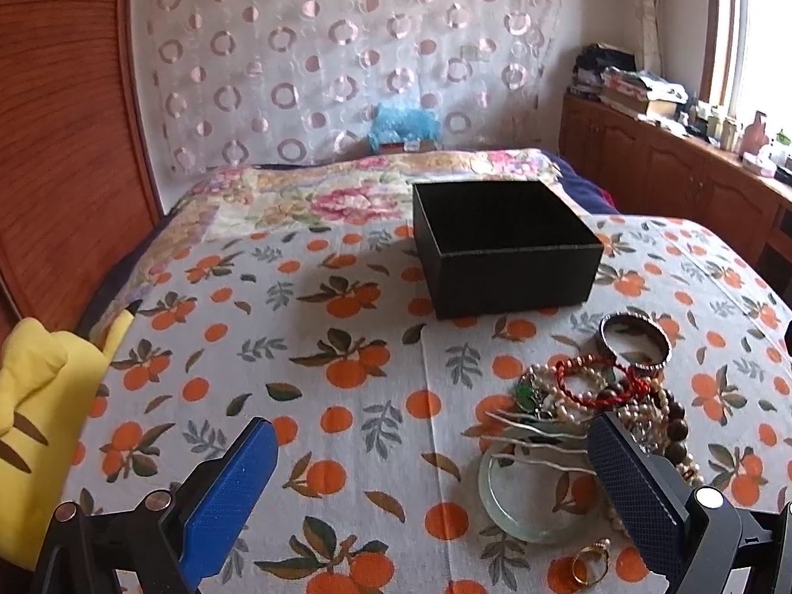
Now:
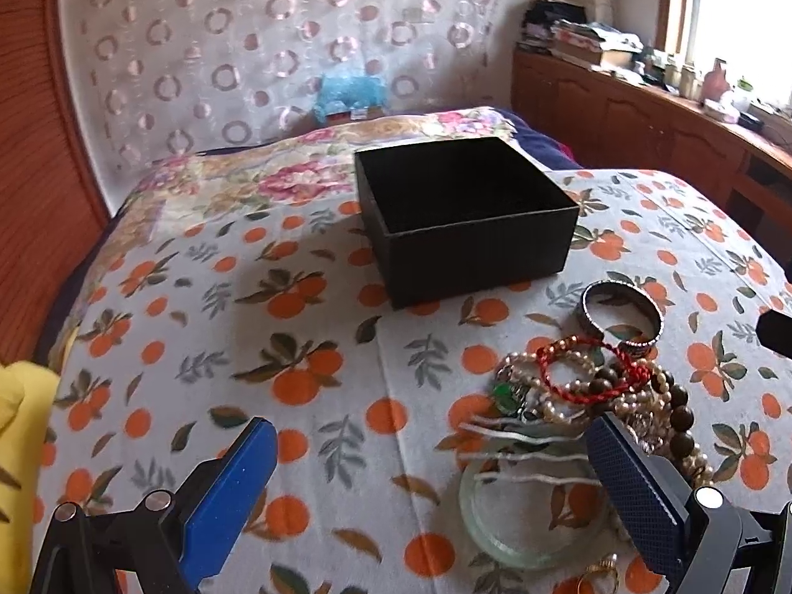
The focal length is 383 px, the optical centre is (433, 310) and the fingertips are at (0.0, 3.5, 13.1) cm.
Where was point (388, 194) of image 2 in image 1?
[442, 222]
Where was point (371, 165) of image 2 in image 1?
[427, 196]
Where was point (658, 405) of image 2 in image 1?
[657, 417]
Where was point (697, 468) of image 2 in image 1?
[689, 475]
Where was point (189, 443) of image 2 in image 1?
[244, 410]
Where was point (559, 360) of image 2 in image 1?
[576, 374]
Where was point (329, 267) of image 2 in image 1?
[383, 280]
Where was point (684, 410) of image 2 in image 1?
[680, 422]
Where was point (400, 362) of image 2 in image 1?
[439, 363]
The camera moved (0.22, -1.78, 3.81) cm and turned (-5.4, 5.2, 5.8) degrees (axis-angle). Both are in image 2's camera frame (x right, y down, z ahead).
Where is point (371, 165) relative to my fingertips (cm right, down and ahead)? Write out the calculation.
Match in image 1: (427, 196)
Lens distortion: small
Without the rotation = (427, 196) rotated by (5.4, -5.2, -5.8) degrees = (377, 158)
Parallax in y = 158 − 165 = -7 px, too small to triangulate
Estimated depth ≈ 28.9 cm
Right of the camera ≈ -5.0 cm
Down from the camera ≈ -11.6 cm
Offset = (right, down, depth) − fingertips = (-5.0, -11.6, 28.9) − (0.0, 3.5, 13.1) = (-5.0, -15.1, 15.8) cm
Would the fingertips close on that exact spot? no
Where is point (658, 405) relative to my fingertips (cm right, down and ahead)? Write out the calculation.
Match in image 1: (657, 417)
Lens distortion: large, but it mostly cancels out here
Without the rotation = (657, 417) rotated by (5.4, -5.2, -5.8) degrees = (616, 355)
Parallax in y = 355 − 405 = -50 px
Pixels from centre = 355 − 310 = 45 px
Depth = (focal length × move down − pixels from centre × move ahead) ÷ parallax = (383 × (-1.78) − 45 × 3.81) ÷ (-50) = (-681.74 − 171.45) ÷ (-50) = -853.19 ÷ (-50) = 17.1 cm
Right of the camera ≈ 11.8 cm
Down from the camera ≈ 4.9 cm
Offset = (right, down, depth) − fingertips = (11.8, 4.9, 17.1) − (0.0, 3.5, 13.1) = (11.8, 1.4, 4.0) cm
Would the fingertips close on that exact spot? no
